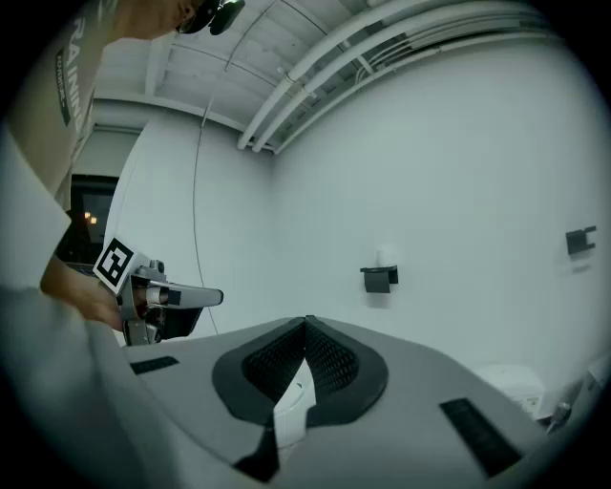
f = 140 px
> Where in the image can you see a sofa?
I don't see any sofa in this image.
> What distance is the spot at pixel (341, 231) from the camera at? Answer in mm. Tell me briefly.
948 mm or so.
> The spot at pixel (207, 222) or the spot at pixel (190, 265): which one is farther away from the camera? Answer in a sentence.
The spot at pixel (207, 222) is further.
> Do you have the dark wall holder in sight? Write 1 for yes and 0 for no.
1
